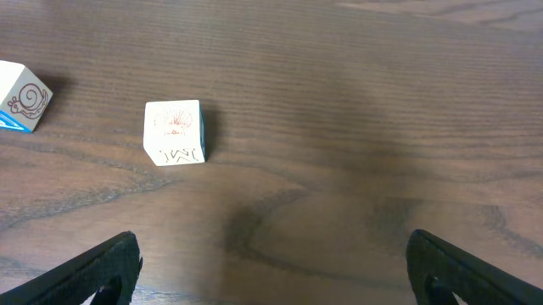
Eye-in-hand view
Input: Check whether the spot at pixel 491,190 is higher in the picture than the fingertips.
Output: Yep.
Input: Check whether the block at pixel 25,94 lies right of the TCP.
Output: Nope
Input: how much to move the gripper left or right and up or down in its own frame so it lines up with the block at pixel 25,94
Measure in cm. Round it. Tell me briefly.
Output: The gripper should go 14cm to the left and 4cm up.
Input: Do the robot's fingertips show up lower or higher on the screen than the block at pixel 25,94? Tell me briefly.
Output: In the frame, the robot's fingertips appear lower than the block at pixel 25,94.
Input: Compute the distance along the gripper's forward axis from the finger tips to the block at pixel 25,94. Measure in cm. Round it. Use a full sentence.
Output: The gripper's remaining advance to be level with the block at pixel 25,94 is 9cm.
